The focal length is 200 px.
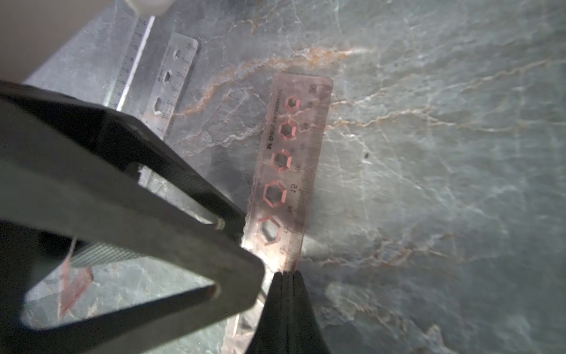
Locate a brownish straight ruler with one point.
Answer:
(288,172)

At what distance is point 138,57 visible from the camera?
16.9 centimetres

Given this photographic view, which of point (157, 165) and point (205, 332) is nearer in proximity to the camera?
point (157, 165)

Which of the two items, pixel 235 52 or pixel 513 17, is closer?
pixel 513 17

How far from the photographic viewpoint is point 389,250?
84 millimetres

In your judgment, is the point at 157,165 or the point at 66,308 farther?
the point at 66,308

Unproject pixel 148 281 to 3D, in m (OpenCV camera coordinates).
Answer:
(-0.097, 0.073, 0.143)

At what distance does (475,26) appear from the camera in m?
0.078

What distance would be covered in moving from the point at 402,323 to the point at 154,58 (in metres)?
0.223

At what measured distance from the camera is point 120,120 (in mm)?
84

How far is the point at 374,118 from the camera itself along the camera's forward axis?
0.295ft

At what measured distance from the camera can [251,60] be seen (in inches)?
4.74

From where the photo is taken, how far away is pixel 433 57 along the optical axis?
0.271 feet

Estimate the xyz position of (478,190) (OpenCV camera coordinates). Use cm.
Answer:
(7.3, 0.6, 7.4)

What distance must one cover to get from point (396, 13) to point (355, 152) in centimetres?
6.1

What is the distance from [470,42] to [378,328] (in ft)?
0.374

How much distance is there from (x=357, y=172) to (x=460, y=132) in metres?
0.040

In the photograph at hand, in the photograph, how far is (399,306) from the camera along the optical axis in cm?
8.1
